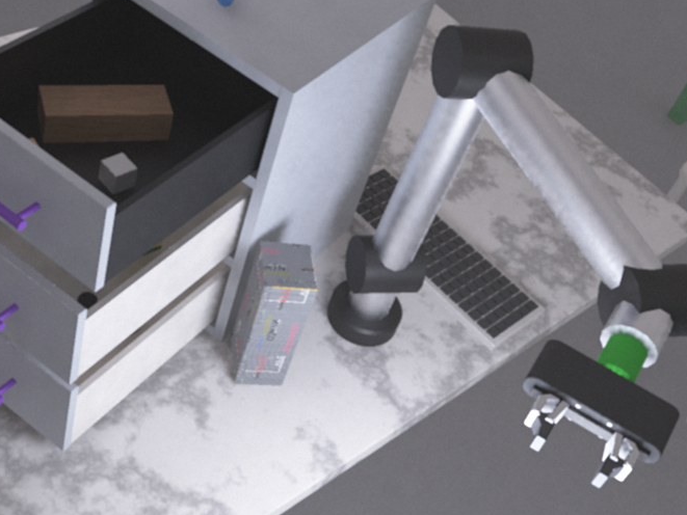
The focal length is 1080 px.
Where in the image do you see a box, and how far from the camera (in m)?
(272, 313), 1.304 m

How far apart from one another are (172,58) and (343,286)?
41.3cm

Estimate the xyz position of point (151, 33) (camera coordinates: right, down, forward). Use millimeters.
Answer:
(-233, -271, 1304)

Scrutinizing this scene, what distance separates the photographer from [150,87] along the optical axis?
1.236 m

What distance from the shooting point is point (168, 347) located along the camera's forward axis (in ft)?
4.459

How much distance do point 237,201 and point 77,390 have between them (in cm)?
28.3

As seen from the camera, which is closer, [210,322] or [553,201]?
[553,201]

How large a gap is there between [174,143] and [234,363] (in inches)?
12.83

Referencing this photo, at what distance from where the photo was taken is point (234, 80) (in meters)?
1.266

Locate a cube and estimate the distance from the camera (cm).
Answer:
[117, 173], 114.7 cm

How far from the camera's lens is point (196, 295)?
133.9 cm

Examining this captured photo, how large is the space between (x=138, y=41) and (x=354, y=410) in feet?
1.804

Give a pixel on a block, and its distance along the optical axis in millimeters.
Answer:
(103, 113), 1186 millimeters

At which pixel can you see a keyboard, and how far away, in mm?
[456,271], 1630 mm

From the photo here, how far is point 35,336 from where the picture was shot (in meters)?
1.140

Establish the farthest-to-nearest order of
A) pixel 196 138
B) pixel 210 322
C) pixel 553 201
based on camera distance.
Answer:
pixel 210 322 → pixel 196 138 → pixel 553 201

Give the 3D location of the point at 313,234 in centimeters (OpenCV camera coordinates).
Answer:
(-4.2, -3.3, 151.2)

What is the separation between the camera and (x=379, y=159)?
5.862ft

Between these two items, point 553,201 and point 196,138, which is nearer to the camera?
point 553,201

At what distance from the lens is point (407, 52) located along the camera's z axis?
138.8 cm

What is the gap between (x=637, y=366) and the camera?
108.4 cm
